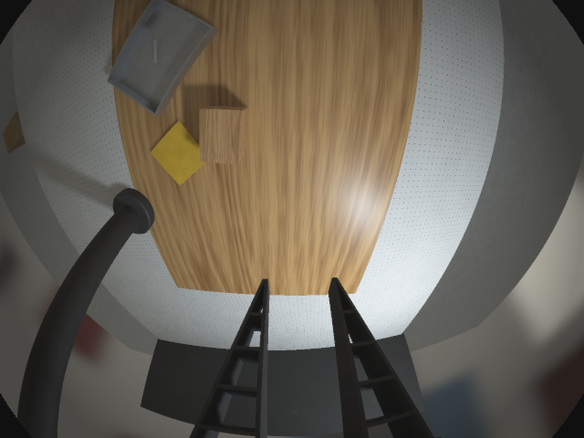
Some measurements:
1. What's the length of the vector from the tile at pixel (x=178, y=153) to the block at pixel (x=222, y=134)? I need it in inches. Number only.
3.5
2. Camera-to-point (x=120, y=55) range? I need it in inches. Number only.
6.0
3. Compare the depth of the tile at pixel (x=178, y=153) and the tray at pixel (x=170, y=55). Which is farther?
tile
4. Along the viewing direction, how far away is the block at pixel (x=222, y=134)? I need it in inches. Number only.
8.8
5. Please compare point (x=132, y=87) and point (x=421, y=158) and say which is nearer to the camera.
point (x=132, y=87)
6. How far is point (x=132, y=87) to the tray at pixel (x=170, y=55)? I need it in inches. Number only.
2.9
